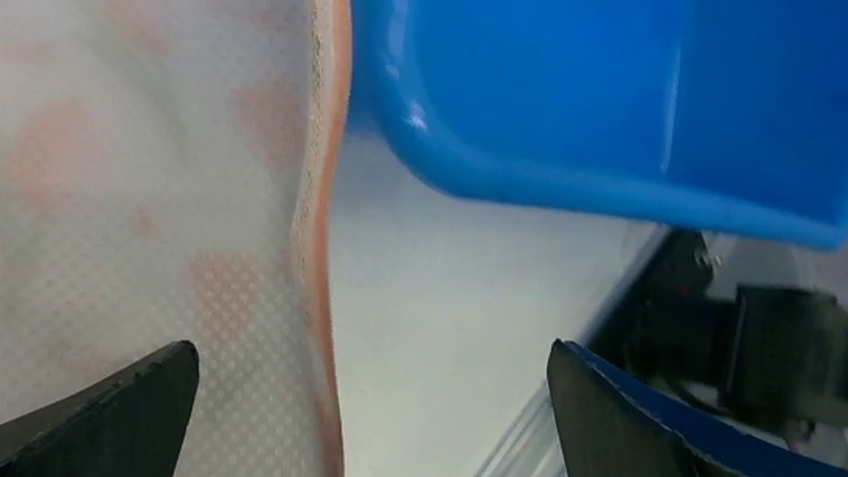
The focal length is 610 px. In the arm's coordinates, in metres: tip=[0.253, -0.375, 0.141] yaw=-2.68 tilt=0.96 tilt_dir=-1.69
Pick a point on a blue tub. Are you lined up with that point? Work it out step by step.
Blue tub: at (623, 41)
Going straight down, the gripper lands at: (196, 281)
Offset right in the image ≈ 0.299 m
Offset up in the image ≈ 0.143 m
Image right, in the arm's axes = (cos(yaw), sin(yaw)) = (cos(-2.68), sin(-2.68)) = (-0.895, -0.445)
Image up, in the arm's axes = (-sin(yaw), cos(yaw)) = (0.445, -0.895)
Move = offset right × image right + offset up × image up = 0.299 × (-0.895, -0.445) + 0.143 × (0.445, -0.895) = (-0.204, -0.261) m
Target = tip + move = (0.253, -0.375) + (-0.204, -0.261) = (0.049, -0.636) m
Length of the move = √((-0.204)² + (-0.261)²) = 0.331 m
Lined up (within 0.02 m)? 0.331 ≥ 0.02, so no
